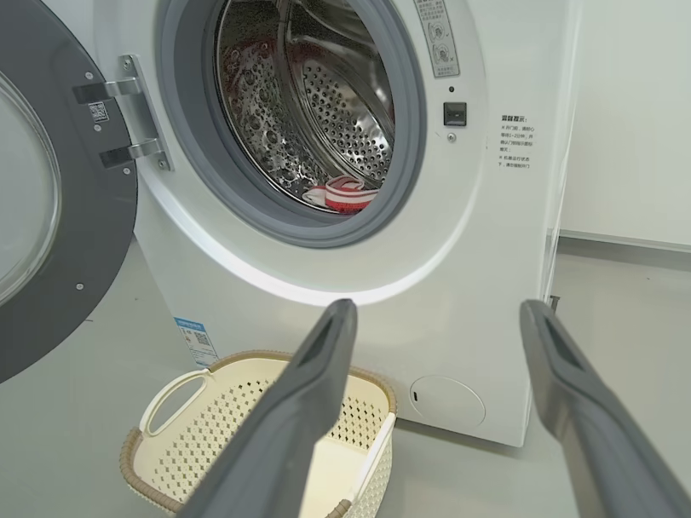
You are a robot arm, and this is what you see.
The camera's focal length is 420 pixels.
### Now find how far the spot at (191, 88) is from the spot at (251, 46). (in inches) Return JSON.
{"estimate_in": 11}

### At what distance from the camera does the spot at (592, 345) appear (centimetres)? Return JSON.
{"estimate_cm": 73}

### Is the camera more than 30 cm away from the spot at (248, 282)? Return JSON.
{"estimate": true}

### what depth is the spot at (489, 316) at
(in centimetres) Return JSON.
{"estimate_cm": 45}

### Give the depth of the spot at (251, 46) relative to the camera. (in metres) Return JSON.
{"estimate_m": 0.79}

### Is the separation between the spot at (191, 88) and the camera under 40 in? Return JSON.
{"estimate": true}

